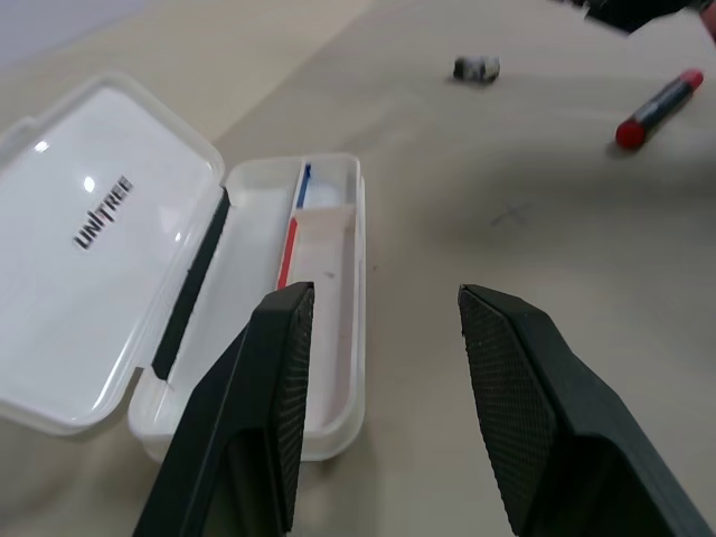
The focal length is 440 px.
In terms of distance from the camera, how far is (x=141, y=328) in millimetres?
184

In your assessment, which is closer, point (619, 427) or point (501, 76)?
point (619, 427)

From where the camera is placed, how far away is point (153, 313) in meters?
0.191

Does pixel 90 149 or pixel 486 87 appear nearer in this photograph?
pixel 90 149

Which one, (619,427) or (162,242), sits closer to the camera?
(619,427)

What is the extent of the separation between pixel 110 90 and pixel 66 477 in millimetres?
196

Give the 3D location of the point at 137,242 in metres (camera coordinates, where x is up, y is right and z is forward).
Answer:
(0.014, -0.103, 0.206)

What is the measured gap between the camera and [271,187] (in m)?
0.279

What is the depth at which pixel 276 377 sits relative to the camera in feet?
0.216

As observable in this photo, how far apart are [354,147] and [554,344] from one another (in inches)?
11.22

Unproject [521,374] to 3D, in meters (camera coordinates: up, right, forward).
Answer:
(-0.016, 0.026, 0.069)

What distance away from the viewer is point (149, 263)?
205 mm

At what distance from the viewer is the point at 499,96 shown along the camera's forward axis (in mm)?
375

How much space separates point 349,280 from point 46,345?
0.397 feet

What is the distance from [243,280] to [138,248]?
5.0 cm

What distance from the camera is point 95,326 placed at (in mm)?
170

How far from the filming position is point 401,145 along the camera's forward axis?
1.075 ft

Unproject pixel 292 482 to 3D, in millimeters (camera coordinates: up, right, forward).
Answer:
(-34, -10, 70)

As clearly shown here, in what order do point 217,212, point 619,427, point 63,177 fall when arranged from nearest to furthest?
point 619,427 → point 63,177 → point 217,212

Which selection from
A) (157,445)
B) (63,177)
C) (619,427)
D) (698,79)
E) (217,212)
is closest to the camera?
(619,427)

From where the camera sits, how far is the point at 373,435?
165 millimetres

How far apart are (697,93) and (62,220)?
435 mm

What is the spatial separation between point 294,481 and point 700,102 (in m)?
0.408
